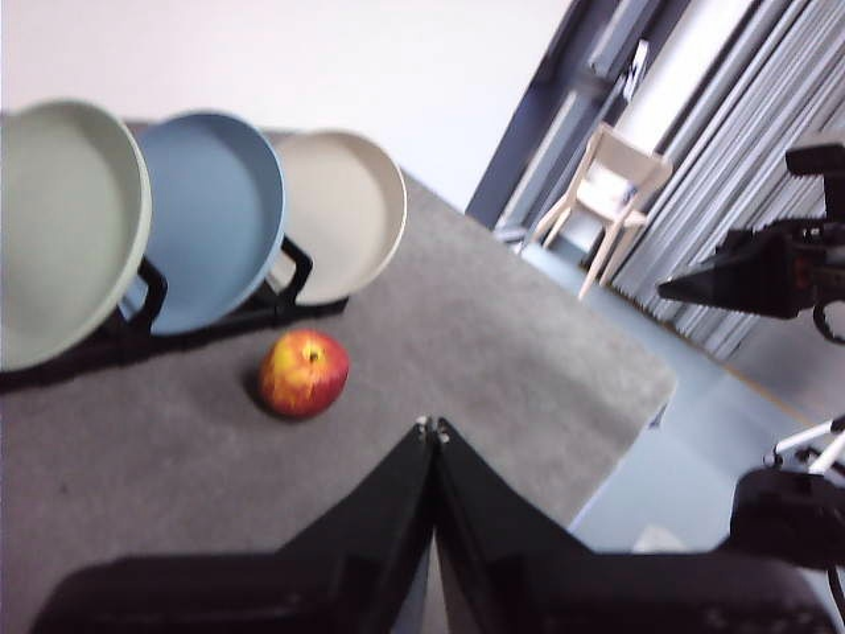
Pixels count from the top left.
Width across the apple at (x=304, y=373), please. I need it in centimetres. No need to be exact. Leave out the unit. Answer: 7
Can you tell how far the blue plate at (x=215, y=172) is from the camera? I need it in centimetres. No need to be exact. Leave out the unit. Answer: 54
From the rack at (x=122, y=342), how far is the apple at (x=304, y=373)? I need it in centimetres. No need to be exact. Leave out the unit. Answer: 15
